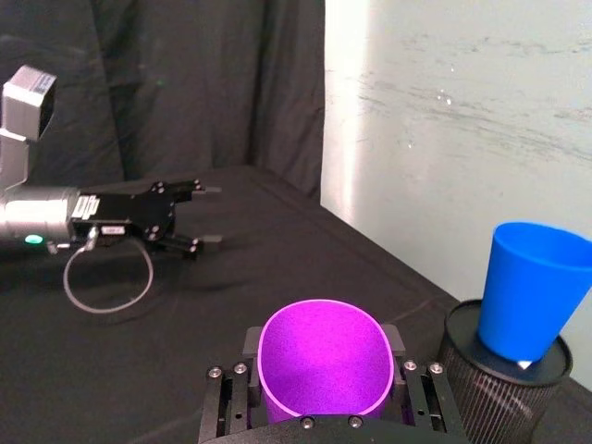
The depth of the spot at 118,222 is 373 millimetres.
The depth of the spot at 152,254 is 527 millimetres.
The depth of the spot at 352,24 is 947 millimetres.
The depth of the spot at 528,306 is 225 millimetres.
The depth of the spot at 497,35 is 621 millimetres.
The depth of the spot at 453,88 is 717 millimetres.
